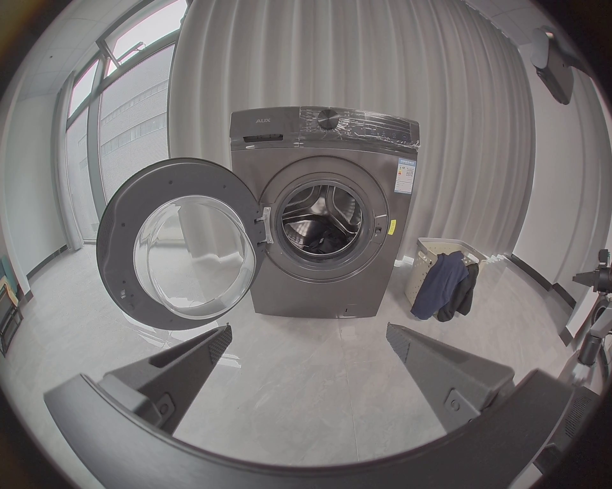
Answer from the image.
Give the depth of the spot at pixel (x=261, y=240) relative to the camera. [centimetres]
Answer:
52.4
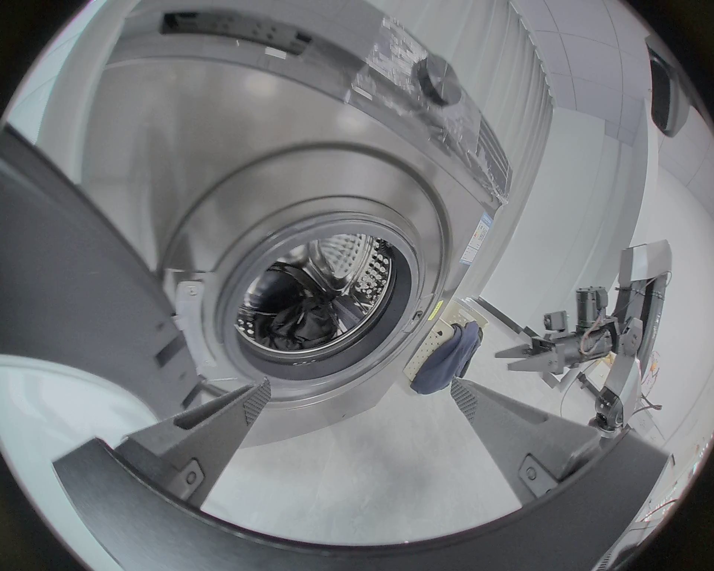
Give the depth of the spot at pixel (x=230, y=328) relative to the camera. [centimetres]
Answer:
19.9
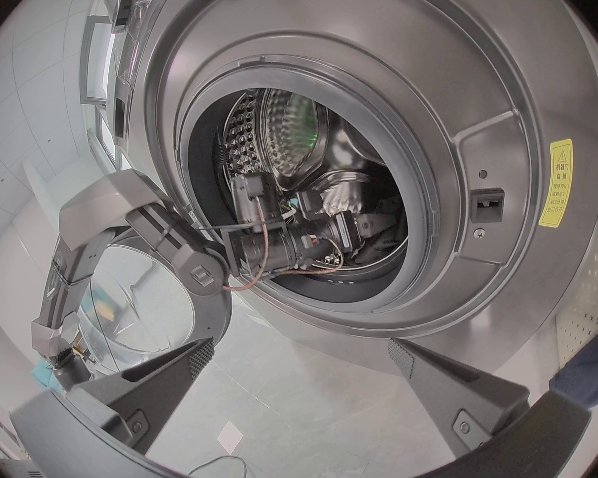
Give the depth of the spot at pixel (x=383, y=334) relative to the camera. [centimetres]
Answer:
24.2
